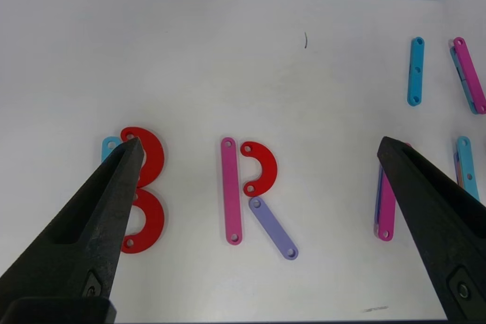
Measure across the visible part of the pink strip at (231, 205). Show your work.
True span ≈ 13.0 cm
Edges: (227, 137), (234, 245)
Apparent span = √((234 - 227)² + (245 - 137)²) = 108 px
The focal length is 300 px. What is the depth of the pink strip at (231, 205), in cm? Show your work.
Distance = focal length · true span / apparent span = 300 · 13.0 / 108 = 36.1 cm
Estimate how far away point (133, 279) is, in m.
0.326
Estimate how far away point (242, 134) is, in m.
0.387
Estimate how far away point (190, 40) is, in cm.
40.6
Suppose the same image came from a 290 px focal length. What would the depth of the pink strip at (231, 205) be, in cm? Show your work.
Distance = focal length · true span / apparent span = 290 · 13.0 / 108 = 34.9 cm
